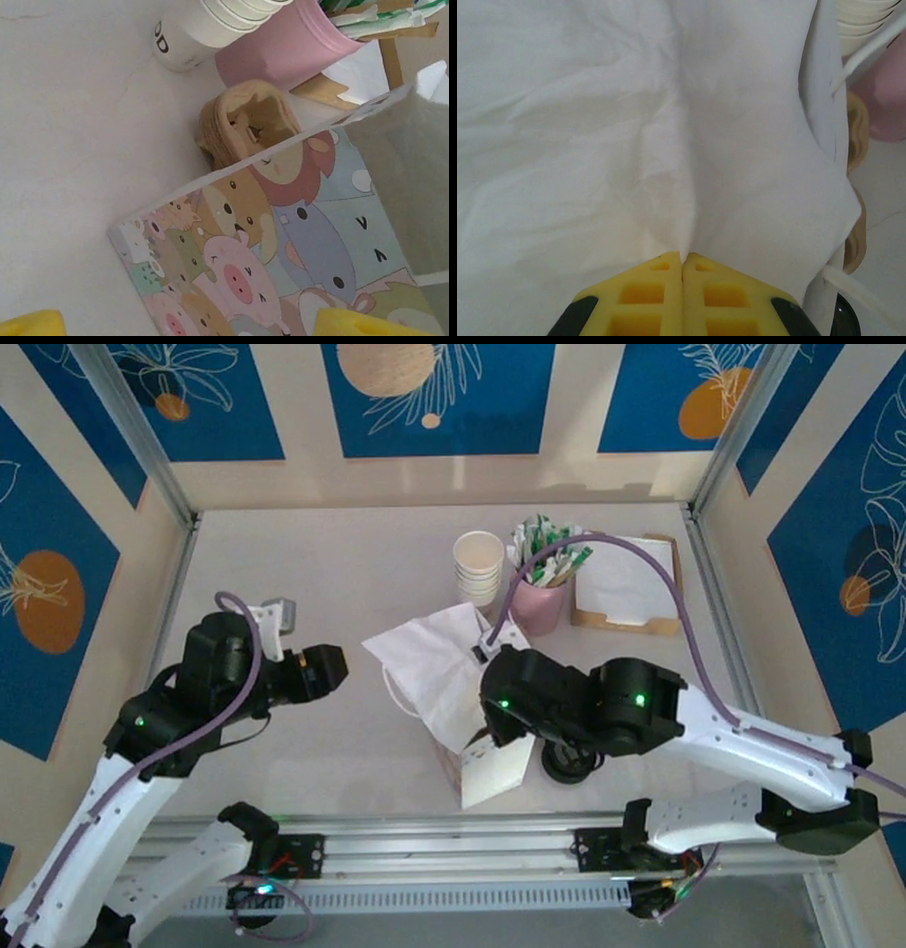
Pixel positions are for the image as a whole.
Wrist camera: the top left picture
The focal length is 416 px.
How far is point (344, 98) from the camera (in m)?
0.60
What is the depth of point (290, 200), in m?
0.20
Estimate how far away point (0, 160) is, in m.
0.35
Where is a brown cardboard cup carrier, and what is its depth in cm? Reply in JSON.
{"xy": [251, 123], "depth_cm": 47.4}
